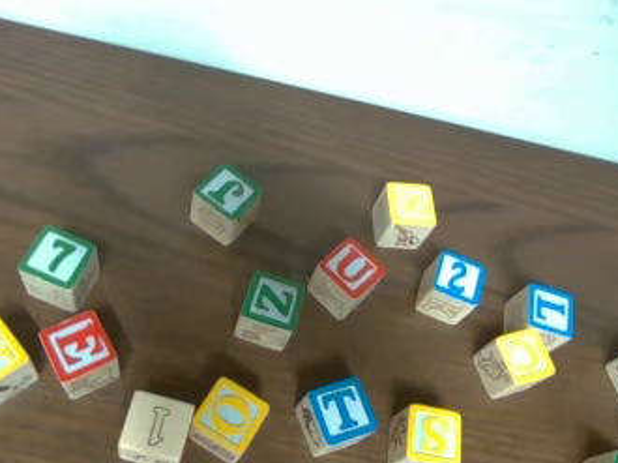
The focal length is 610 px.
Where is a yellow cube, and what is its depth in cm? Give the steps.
Location: (229, 418)
Edge pixels: (202, 405), (253, 436)
Size in the image = √((253 - 202)² + (436 - 405)²) = 60 px
True size ≈ 2.9 cm
Distance from the camera = focal length · true size / size in the image = 610 · 2.9 / 60 = 29.5 cm
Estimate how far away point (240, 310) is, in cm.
35.7
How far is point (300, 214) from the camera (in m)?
0.392
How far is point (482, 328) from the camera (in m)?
0.387
